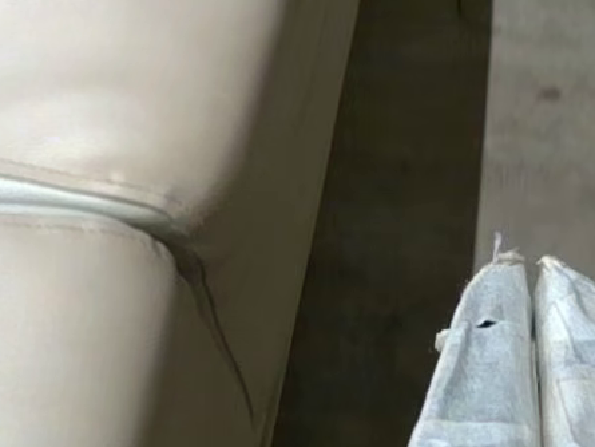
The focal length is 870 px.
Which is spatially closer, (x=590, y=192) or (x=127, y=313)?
(x=127, y=313)

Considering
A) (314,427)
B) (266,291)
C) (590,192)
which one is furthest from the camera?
(590,192)

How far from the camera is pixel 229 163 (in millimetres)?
400

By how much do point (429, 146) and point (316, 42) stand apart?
387 millimetres

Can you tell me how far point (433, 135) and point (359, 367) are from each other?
28.1 cm

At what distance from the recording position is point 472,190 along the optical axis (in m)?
0.885

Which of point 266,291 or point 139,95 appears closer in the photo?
point 139,95

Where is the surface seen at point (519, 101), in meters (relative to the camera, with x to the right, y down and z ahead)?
(0.243, -0.133, 0.947)

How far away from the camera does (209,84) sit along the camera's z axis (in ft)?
1.352

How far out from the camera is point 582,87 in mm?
951

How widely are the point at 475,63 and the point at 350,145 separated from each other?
0.181 m

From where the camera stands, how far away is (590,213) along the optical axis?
0.854 metres

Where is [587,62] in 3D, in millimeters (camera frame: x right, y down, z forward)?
(327, -182, 971)

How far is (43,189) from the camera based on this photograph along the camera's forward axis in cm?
38.0

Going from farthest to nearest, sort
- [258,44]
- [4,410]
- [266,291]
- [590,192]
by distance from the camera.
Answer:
[590,192]
[266,291]
[258,44]
[4,410]

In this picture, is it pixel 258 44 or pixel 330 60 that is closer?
pixel 258 44

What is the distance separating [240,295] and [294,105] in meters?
0.108

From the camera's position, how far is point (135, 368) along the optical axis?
0.335 m

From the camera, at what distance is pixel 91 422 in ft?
1.038

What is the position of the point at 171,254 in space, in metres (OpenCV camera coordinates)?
(-0.051, 0.014, 0.381)

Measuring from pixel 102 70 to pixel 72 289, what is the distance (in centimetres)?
11.3

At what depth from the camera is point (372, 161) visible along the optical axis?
0.921 m

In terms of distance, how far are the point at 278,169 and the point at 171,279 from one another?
0.414 feet
